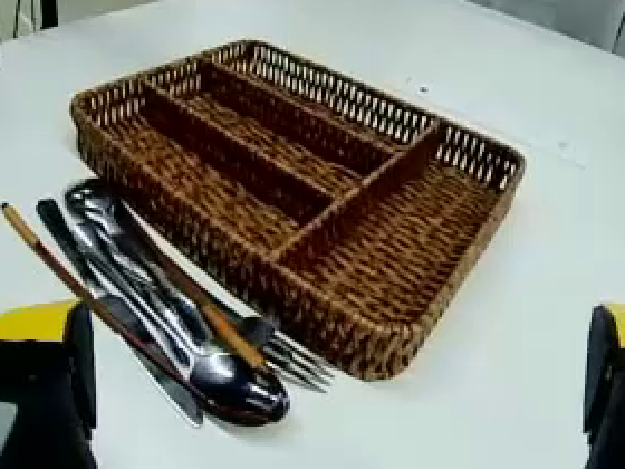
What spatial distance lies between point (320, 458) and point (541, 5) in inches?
46.13

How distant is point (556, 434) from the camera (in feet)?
0.84

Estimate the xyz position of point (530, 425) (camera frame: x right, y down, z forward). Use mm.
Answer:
(132, 131, 263)

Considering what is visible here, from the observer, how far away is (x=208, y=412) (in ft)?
0.84

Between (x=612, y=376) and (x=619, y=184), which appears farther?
(x=619, y=184)

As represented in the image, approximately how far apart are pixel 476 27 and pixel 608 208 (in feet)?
1.90

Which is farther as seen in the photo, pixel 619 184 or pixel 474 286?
pixel 619 184

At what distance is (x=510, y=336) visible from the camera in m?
0.32

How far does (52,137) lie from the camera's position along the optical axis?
416 millimetres

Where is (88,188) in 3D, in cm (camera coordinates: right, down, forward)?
(-18.9, -2.9, 36.6)

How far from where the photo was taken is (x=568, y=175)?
473 millimetres

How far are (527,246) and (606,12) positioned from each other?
90.1 cm

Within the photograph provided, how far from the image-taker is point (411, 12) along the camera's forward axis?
0.87 metres

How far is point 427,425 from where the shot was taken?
0.26 m

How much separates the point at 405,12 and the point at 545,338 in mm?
762

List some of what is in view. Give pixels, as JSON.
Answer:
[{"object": "brown wicker tray", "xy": [304, 179]}]

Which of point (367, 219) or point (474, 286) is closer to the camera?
point (474, 286)

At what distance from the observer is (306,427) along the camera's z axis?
0.26m
